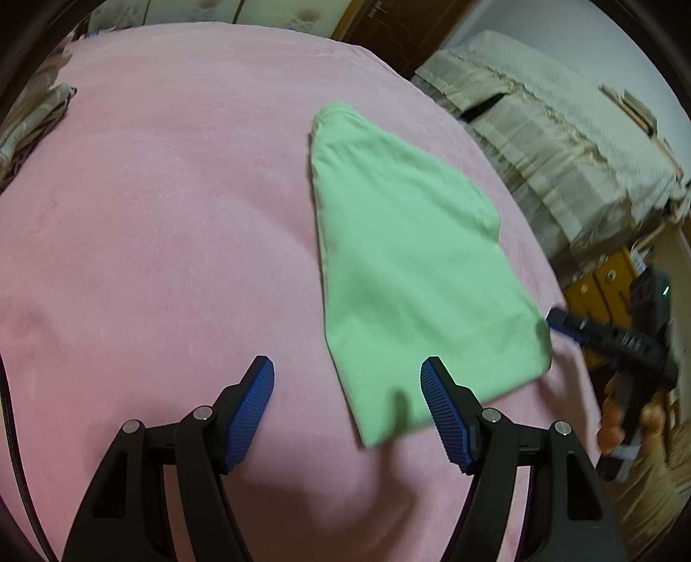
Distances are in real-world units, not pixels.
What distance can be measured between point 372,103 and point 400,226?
34.5cm

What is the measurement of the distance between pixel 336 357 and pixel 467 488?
14.4cm

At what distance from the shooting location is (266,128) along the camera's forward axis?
23.7 centimetres

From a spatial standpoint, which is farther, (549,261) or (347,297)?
(549,261)

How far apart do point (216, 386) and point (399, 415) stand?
0.348 ft

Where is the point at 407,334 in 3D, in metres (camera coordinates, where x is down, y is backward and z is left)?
(0.028, -0.179, -0.043)

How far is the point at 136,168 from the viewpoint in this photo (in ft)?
0.486

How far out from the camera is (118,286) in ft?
0.372

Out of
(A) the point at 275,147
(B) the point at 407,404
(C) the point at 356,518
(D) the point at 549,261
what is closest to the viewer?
(C) the point at 356,518

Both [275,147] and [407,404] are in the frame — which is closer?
[407,404]

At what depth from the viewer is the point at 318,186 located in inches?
7.98

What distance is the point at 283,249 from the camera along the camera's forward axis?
0.177 metres

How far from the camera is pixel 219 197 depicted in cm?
17.4

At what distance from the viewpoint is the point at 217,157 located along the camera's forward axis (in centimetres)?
19.0

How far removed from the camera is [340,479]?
12.1 centimetres

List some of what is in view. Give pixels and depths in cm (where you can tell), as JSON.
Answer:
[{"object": "light green garment", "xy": [406, 276], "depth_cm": 19.9}, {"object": "cream ruffled bed skirt", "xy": [552, 143]}, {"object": "wooden cabinet", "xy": [604, 281]}, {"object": "pink bed cover", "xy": [163, 242], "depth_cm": 13.9}]

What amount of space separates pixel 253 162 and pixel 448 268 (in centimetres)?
19.9

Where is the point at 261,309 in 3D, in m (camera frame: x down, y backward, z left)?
(0.009, -0.151, 0.049)
